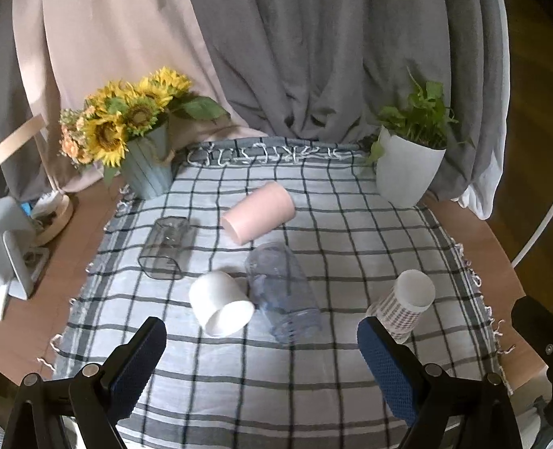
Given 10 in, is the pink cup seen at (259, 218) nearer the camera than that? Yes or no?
no
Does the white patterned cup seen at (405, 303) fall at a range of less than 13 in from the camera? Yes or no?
yes
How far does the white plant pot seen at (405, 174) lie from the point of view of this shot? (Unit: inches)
17.0 in
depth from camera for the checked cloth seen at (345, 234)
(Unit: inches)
16.8 in
